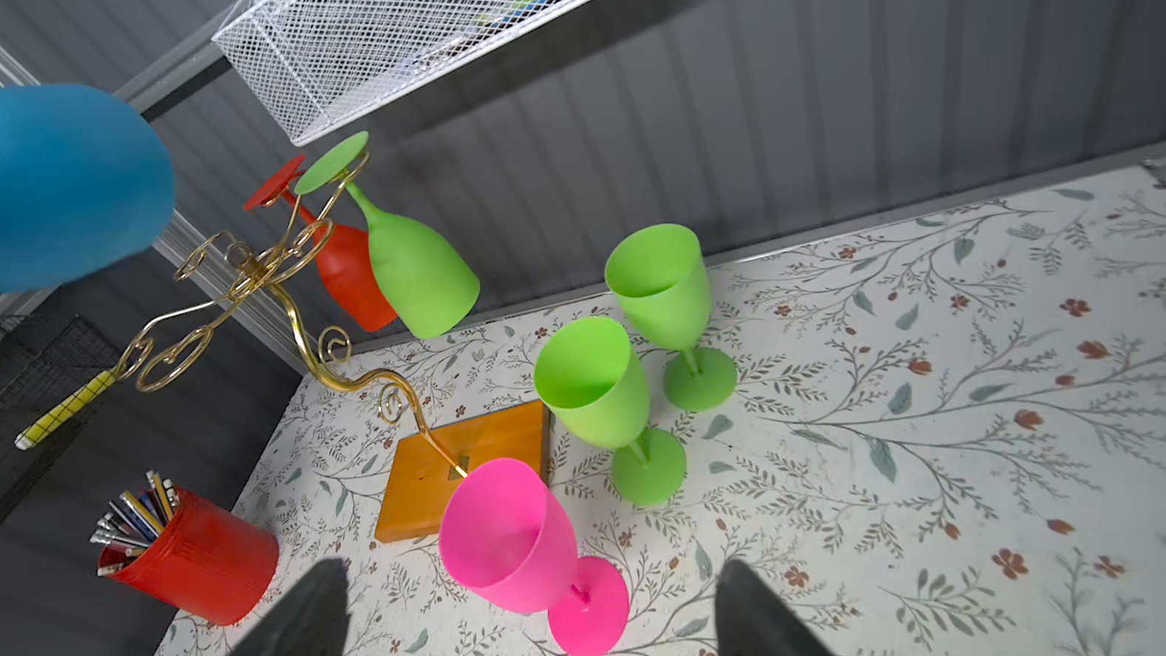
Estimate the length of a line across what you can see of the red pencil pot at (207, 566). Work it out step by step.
Actual size: about 14.4 cm
Edges: (158, 539), (262, 594)
Size in the image = sqrt((262 - 158)^2 + (594 - 539)^2) = 118 px
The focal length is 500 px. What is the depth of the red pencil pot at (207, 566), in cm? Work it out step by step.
Distance from the camera = focal length * actual size / size in the image = 500 * 14.4 / 118 = 61.0 cm
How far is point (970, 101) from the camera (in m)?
0.479
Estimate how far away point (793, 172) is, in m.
0.560
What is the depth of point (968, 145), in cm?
50.7
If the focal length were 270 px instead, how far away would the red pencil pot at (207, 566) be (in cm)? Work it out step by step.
Distance from the camera = focal length * actual size / size in the image = 270 * 14.4 / 118 = 32.9 cm
